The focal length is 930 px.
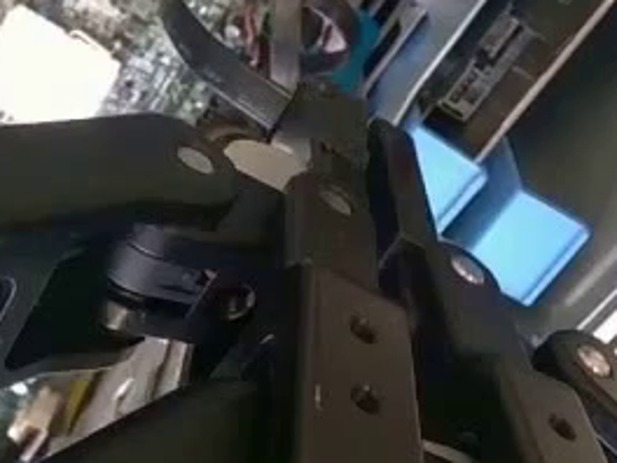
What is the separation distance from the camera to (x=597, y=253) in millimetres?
242

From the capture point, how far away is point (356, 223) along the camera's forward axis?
0.12 metres

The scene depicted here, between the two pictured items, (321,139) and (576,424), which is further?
(321,139)

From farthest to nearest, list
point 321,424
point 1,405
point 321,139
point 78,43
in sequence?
1. point 1,405
2. point 78,43
3. point 321,139
4. point 321,424

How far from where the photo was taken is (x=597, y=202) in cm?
25.5

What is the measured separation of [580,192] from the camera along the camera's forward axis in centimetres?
26.4

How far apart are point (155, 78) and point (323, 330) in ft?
0.90

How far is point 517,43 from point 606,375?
0.346ft

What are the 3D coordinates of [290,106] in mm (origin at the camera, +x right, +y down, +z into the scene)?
(-3, -20, 144)

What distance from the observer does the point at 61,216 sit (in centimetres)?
9.2

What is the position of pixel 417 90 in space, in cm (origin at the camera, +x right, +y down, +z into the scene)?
(2.5, -3.3, 21.5)

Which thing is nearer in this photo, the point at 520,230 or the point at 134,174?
the point at 134,174

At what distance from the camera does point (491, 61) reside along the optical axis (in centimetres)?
20.5

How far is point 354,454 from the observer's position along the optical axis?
0.251ft

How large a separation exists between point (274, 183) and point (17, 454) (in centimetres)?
34.7

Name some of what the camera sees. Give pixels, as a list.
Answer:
- dark cable (288,19)

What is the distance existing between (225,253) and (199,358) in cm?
1.4

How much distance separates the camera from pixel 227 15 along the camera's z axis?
1.091ft
